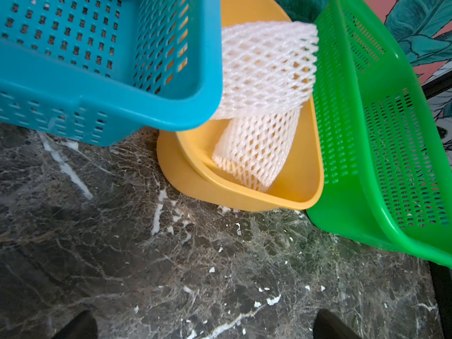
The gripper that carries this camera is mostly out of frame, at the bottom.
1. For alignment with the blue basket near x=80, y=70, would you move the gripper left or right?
left
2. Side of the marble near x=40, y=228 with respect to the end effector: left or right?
Easy: left.
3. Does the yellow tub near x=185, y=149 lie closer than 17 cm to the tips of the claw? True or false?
true
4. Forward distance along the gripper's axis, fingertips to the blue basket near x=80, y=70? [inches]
1.1 in in the pointing direction.
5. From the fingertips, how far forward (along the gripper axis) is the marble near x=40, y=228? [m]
0.060 m forward.
